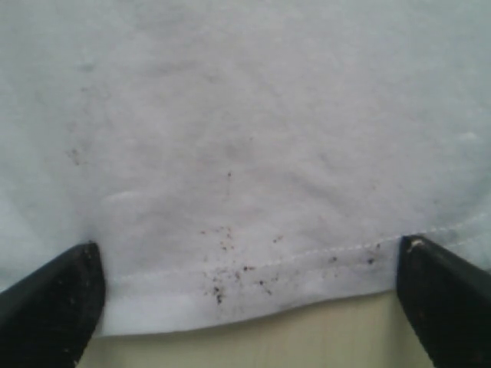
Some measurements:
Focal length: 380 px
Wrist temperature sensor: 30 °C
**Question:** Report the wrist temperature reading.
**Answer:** 30 °C

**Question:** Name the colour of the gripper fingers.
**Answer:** Black

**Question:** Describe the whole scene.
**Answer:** A piece of pale fabric with a stitched lower edge lies on a light tan surface. Dark specks are scattered over the cloth, mostly near its bottom edge. Two black gripper fingers show at the lower left and right of the view.

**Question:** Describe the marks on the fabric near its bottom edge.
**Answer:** Scattered small dark specks

